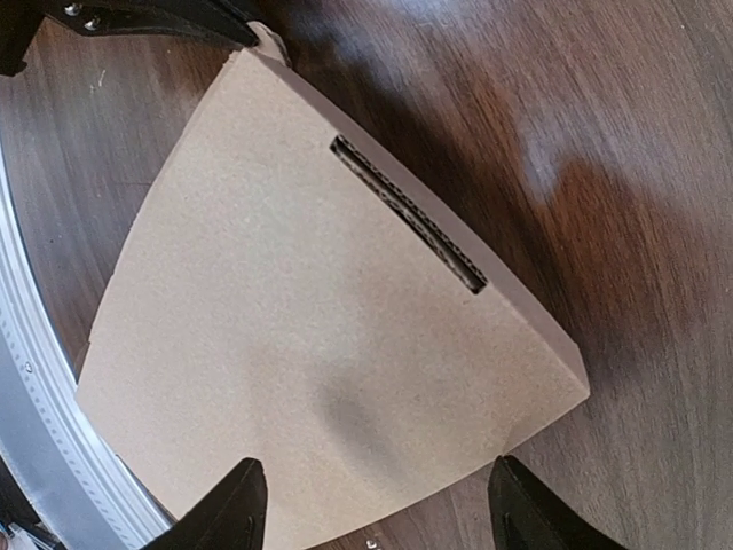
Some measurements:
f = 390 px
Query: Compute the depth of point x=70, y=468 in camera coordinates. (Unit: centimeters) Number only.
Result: 25.6
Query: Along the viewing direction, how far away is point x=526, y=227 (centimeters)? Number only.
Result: 11.8
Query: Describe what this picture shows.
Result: A plain tan cardboard box with a narrow slot near one edge lies on a dark brown wood-grain surface, with two black gripper tips at the bottom of the view and a curved silver and grey edge on the left.
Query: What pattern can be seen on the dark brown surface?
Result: It has a streaky wood-grain pattern.
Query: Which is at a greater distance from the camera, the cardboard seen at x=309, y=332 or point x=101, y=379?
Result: point x=101, y=379
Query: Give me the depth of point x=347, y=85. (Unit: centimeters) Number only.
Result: 12.9
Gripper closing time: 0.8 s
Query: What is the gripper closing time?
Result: The gripper closing time is 0.8 s.
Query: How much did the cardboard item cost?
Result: Can't tell from the photo.
